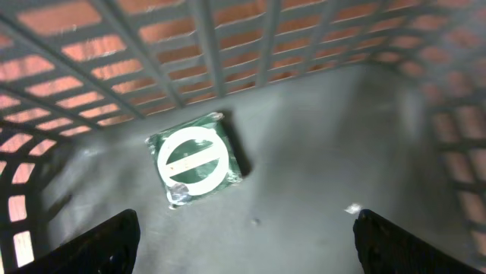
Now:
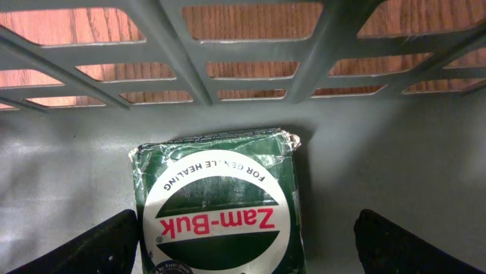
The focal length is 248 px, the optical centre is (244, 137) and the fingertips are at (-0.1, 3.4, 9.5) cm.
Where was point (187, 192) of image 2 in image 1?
[177, 150]
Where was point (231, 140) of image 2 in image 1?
[191, 122]
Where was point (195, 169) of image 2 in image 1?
[178, 139]
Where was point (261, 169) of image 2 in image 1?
[207, 130]
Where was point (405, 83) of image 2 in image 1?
[260, 78]
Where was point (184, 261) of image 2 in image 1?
[182, 182]
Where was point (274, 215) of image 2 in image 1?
[218, 149]
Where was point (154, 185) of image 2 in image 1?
[160, 150]
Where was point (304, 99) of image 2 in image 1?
[224, 95]
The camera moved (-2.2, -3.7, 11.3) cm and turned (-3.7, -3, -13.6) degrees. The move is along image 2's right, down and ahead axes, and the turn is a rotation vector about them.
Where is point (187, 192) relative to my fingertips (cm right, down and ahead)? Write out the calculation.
Match in image 1: (177, 150)
Lens distortion: small
Without the rotation = (177, 150) rotated by (3.7, 3, 13.6) degrees = (191, 120)
Disparity in y = 120 − 192 = -72 px
Pixels from centre = 120 − 137 = -17 px
Depth = (focal length × move down − pixels from centre × move ahead) ÷ disparity = (248 × (-3.7) − (-17) × 11.3) ÷ (-72) = (-917.6 − (-192.1)) ÷ (-72) = -725.5 ÷ (-72) = 10.1 cm
Right of the camera = (x − centre x) × depth ÷ focal length = (187 − 244) × 10.1 ÷ 248 = -2.3 cm
Down from the camera = (y − centre y) × depth ÷ focal length = (192 − 137) × 10.1 ÷ 248 = 2.2 cm
Offset = (right, down, depth) − fingertips = (-2.3, 2.2, 10.1) − (-0.1, 3.4, 9.5) = (-2.2, -1.2, 0.6) cm
Would the fingertips close on that exact spot? maybe
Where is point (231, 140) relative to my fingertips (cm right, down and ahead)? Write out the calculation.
Match in image 1: (191, 122)
Lens distortion: small
Without the rotation = (191, 122) rotated by (3.7, 3, 13.6) degrees = (211, 96)
Disparity in y = 96 − 140 = -44 px
Pixels from centre = 96 − 137 = -41 px
Depth = (focal length × move down − pixels from centre × move ahead) ÷ disparity = (248 × (-3.7) − (-41) × 11.3) ÷ (-44) = (-917.6 − (-463.3)) ÷ (-44) = -454.3 ÷ (-44) = 10.3 cm
Right of the camera = (x − centre x) × depth ÷ focal length = (231 − 244) × 10.3 ÷ 248 = -0.5 cm
Down from the camera = (y − centre y) × depth ÷ focal length = (140 − 137) × 10.3 ÷ 248 = 0.1 cm
Offset = (right, down, depth) − fingertips = (-0.5, 0.1, 10.3) − (-0.1, 3.4, 9.5) = (-0.4, -3.3, 0.8) cm
Would the fingertips close on that exact spot? no
